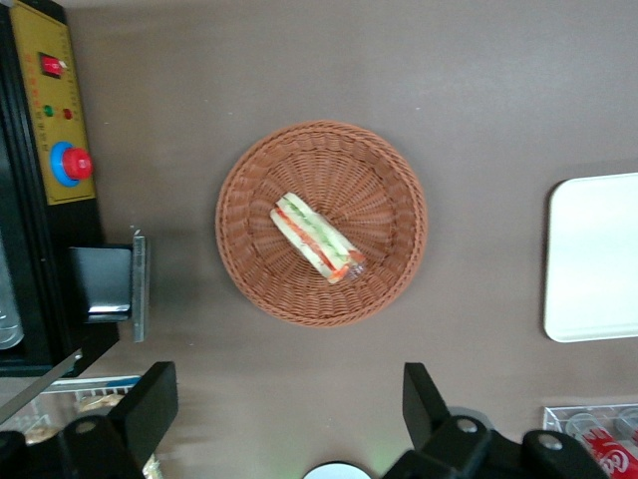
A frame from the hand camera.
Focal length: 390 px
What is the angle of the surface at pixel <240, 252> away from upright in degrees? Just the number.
33
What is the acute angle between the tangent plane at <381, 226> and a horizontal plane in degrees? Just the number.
2
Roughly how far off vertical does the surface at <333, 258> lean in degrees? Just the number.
53
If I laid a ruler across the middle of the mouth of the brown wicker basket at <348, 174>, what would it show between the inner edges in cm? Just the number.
27.4
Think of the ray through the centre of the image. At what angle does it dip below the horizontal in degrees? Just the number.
76
